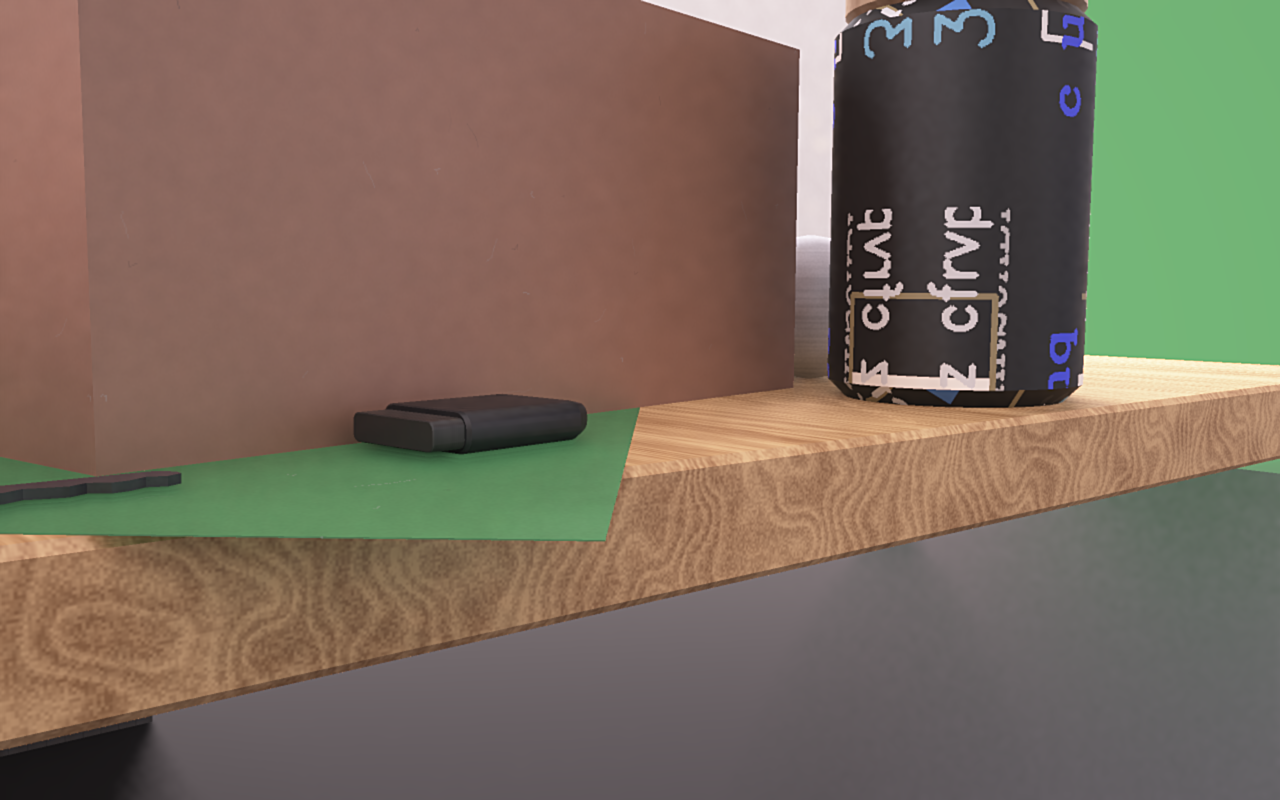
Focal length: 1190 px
Prompt: Which is the closer of the two, the point at x=947, y=84 or the point at x=806, y=143?
Response: The point at x=947, y=84

Prompt: is the point at x=524, y=61 nearer to camera compared to the plug at x=471, y=423
Reply YES or NO.
Response: NO

Prompt: Estimate depth: the point at x=1125, y=592.
Response: 8.9 feet

Prompt: distance from camera to the point at x=954, y=173?
Response: 1.2 feet

Prompt: Estimate depth: the point at x=728, y=16.
Response: 13.8 feet

Prompt: Is the camera more than 19 feet away from the point at x=1001, y=595? Reply YES or NO.
Response: NO

Prompt: Compute the norm of the vector from the point at x=954, y=173 to the plug at x=471, y=423.
Response: 0.6 feet

Prompt: What's the length of the vector from the point at x=947, y=84 to the point at x=524, y=61?
Response: 0.4 feet

